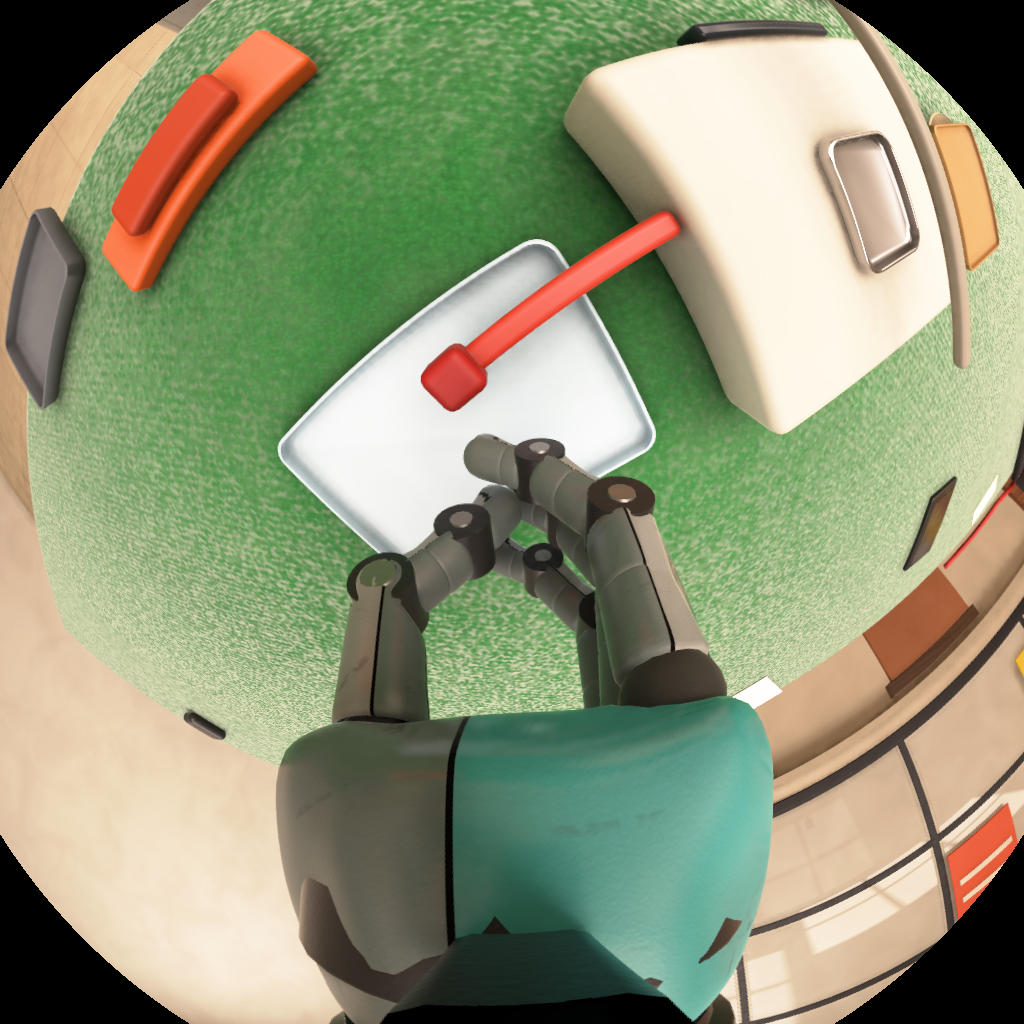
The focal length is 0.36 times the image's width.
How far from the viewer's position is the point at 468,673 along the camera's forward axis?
305 millimetres

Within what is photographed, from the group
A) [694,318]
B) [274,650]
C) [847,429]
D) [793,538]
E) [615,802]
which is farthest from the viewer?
[274,650]

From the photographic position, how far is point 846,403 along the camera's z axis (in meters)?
0.162

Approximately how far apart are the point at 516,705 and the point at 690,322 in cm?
37.3

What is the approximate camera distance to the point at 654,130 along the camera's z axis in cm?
5.9

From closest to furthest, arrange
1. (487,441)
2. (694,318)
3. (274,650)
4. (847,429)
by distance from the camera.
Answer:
(487,441), (694,318), (847,429), (274,650)

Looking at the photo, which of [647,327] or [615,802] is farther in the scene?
[647,327]

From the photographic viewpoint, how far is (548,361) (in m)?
0.149

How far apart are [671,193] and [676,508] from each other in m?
0.170

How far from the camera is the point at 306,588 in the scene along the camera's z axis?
0.231m

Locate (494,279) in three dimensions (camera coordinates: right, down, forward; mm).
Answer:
(-7, -94, 127)

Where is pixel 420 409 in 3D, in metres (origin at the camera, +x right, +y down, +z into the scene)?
(-0.042, -0.047, 0.159)

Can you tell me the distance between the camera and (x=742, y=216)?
0.240ft

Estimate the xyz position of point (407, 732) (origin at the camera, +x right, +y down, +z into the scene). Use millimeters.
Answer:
(-13, 27, 37)

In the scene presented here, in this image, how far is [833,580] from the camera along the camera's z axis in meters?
0.277

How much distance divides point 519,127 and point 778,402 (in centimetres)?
15.3

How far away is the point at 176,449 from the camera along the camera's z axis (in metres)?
0.158

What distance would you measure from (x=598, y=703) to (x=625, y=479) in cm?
5.2

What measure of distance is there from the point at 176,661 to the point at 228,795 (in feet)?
8.645

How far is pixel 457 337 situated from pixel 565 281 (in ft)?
0.192

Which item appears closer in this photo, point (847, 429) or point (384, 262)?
point (384, 262)

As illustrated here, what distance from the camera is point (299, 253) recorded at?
0.111 meters

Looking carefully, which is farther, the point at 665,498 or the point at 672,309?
the point at 665,498
